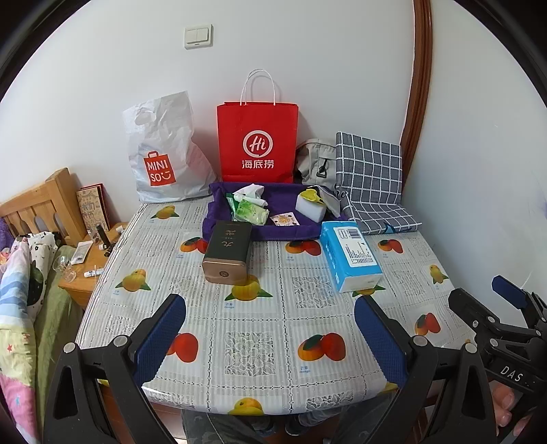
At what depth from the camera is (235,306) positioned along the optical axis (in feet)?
1.187

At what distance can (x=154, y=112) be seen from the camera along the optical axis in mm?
384

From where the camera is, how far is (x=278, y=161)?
0.610 meters

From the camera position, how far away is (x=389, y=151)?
58.5cm

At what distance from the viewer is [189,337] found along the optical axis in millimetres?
308

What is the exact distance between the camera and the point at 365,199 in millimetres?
611

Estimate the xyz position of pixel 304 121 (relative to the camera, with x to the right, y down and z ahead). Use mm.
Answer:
(118, -402, 642)

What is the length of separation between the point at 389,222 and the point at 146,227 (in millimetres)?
685

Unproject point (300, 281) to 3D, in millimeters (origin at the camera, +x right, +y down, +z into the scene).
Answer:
(61, 89, 415)

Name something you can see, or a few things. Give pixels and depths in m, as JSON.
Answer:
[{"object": "green wipes packet", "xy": [250, 211], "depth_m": 0.500}, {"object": "purple cloth tray", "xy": [279, 232], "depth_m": 0.481}, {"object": "white Miniso bag", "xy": [164, 153], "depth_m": 0.463}, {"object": "checked cushion", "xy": [371, 181], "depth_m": 0.597}, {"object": "red paper bag", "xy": [258, 140], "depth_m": 0.559}, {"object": "fruit-print table", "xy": [253, 328], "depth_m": 0.333}]

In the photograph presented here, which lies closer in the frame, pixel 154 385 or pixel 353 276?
pixel 154 385

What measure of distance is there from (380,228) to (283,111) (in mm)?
421

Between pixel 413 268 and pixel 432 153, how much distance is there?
1.589ft

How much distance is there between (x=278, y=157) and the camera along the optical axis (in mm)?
601

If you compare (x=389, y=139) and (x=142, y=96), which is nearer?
(x=142, y=96)

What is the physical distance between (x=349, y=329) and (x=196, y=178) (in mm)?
538

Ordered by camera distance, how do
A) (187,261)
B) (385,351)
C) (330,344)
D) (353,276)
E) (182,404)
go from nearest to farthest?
(385,351) < (182,404) < (330,344) < (353,276) < (187,261)

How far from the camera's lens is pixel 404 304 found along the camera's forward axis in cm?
36.9
